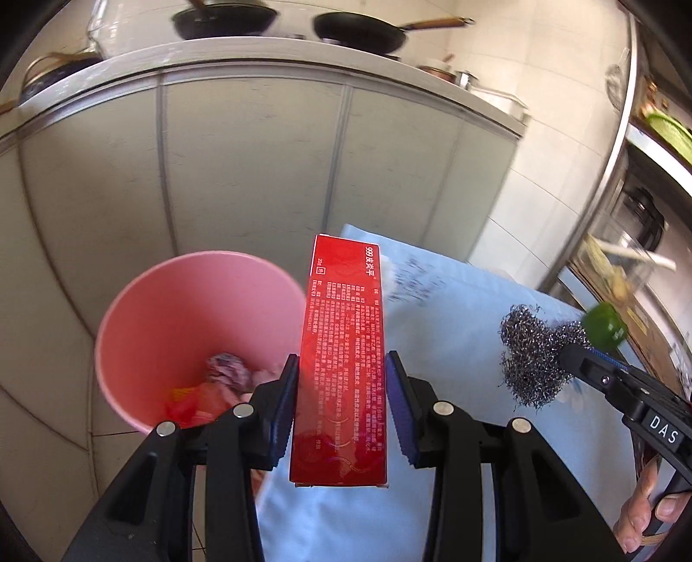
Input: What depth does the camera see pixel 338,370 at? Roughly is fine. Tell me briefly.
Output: Pixel 338,370 sits about 11 centimeters away.
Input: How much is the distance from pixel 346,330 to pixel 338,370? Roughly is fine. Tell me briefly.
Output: They're about 2 centimeters apart.
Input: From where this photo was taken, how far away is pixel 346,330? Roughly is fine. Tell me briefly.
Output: Maybe 13 centimeters.
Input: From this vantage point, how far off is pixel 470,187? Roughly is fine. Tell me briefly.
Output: Looks like 84 centimeters.
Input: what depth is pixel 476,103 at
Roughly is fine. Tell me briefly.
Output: 58 centimeters.
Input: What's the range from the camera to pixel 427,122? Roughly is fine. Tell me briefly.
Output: 59 centimeters.
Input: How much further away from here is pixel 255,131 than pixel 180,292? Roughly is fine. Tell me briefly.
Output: It's 16 centimeters deeper.
